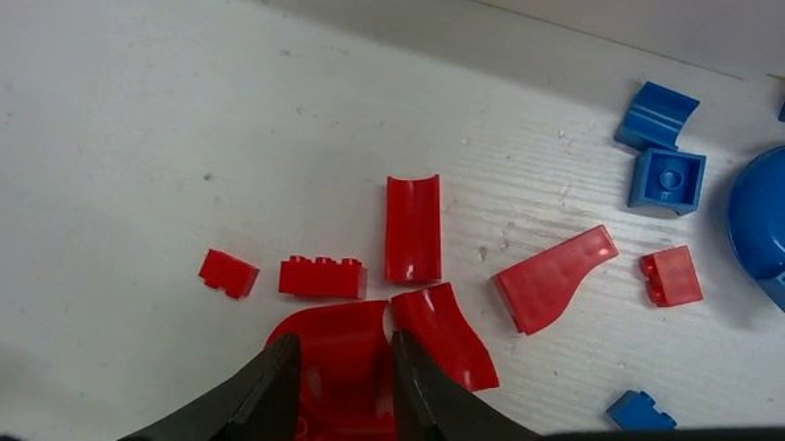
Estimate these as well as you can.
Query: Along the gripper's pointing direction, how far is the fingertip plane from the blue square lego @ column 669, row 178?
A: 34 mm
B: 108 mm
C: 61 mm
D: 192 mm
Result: A
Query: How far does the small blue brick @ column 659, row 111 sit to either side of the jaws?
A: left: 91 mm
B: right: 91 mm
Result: B
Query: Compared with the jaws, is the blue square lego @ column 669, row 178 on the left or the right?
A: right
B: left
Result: A
